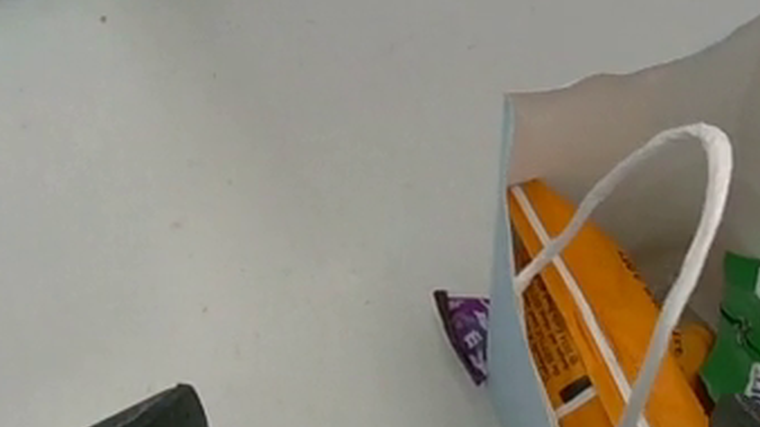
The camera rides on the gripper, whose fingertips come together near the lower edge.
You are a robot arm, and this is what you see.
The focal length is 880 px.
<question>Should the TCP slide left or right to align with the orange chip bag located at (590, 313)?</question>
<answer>right</answer>
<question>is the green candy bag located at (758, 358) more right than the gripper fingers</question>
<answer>yes</answer>
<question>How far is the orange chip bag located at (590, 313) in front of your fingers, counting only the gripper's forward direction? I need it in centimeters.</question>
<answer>10.6 cm</answer>
